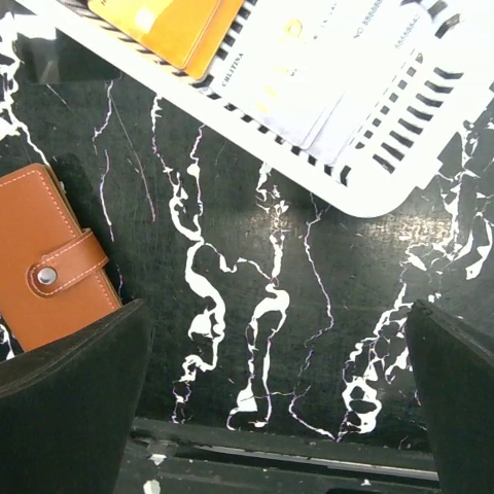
What's the sideways correction so the jaws line up with the card holder at (36, 257)?
[A] 14 cm to the left [B] 14 cm to the right

[A]

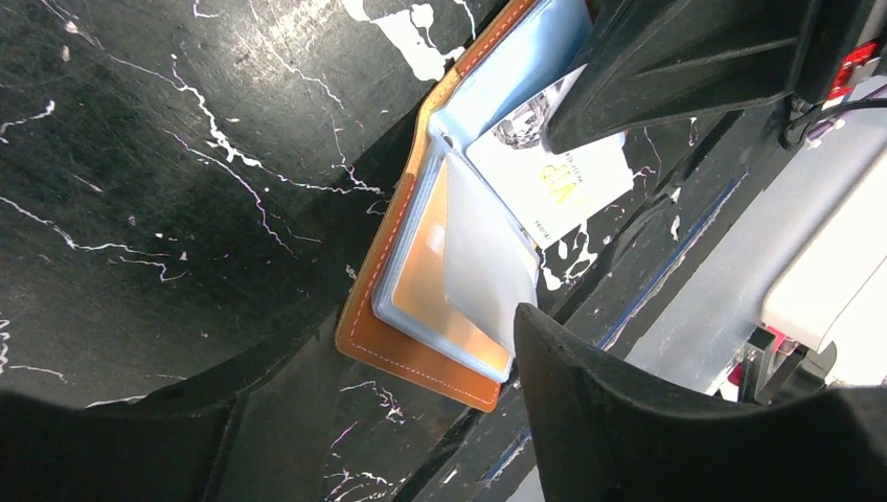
What's the sideways correction so the jaws line up with the white card?
[A] 6 cm to the left [B] 6 cm to the right

[B]

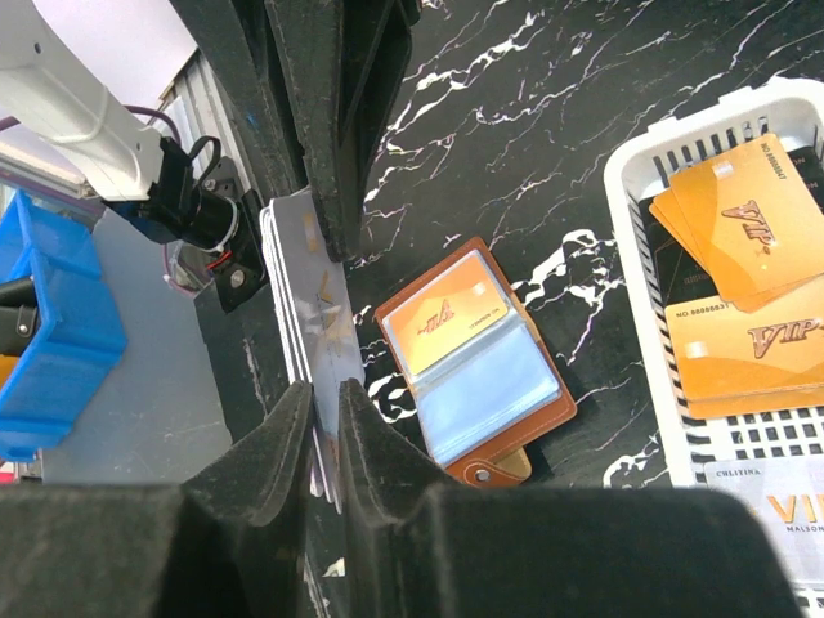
What's the sideways correction so the jaws line up with the gold card at (457, 305)?
[A] 10 cm to the left [B] 10 cm to the right

[B]

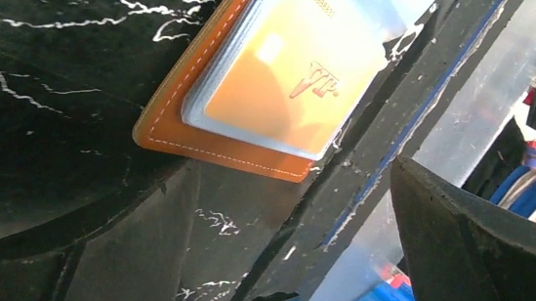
What's the sideways correction so the jaws line up with the brown card holder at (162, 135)?
[A] 4 cm to the left [B] 4 cm to the right

[A]

